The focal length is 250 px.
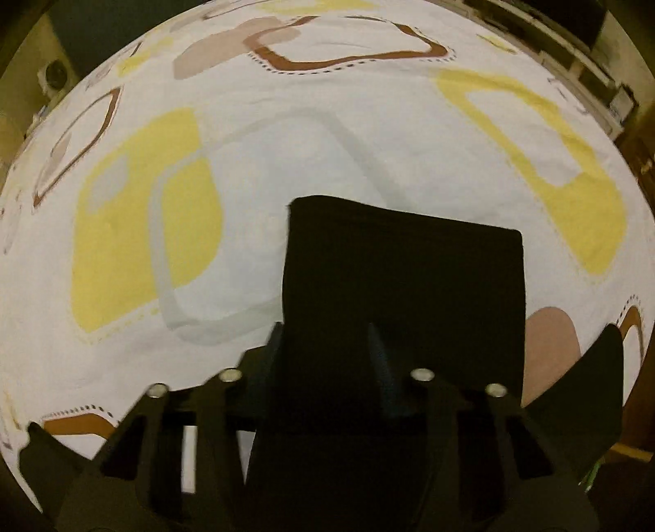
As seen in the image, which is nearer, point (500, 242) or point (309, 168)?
point (500, 242)

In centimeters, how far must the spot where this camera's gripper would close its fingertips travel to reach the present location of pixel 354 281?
3.1

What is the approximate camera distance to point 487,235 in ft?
0.407

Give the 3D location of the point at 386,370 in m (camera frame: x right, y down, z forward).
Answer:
(0.020, 0.037, 0.080)

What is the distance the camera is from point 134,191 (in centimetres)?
15.6

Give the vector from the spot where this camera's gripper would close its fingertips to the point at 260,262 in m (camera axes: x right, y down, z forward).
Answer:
(-0.037, -0.036, 0.001)

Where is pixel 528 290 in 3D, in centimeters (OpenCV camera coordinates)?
(12.2, 1.7, 11.6)

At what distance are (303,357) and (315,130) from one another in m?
0.145

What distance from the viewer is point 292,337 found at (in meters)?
0.113

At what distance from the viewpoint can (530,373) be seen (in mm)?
100

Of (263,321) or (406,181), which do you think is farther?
(406,181)

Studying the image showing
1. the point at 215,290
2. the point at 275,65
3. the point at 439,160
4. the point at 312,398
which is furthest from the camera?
the point at 275,65

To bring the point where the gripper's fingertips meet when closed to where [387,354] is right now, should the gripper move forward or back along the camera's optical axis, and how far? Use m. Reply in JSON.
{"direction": "back", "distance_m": 0.041}

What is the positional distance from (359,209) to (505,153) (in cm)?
14.0

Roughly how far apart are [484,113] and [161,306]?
29.2 cm

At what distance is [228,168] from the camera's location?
0.501ft

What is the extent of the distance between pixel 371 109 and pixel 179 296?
0.185 meters

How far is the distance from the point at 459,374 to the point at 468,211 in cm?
9.4

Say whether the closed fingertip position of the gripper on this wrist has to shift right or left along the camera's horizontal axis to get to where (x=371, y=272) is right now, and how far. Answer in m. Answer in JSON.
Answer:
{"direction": "right", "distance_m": 0.020}

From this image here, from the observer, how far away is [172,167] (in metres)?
0.159

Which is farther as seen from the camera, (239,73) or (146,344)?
(239,73)

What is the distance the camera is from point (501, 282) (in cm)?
11.5

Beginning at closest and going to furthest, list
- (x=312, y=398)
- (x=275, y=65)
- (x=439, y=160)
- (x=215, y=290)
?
(x=312, y=398)
(x=215, y=290)
(x=439, y=160)
(x=275, y=65)

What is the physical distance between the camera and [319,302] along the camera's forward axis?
118 millimetres

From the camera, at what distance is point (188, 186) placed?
0.151 m

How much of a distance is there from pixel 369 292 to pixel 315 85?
182mm

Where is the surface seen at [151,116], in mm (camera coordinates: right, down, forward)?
(-197, -164, 193)
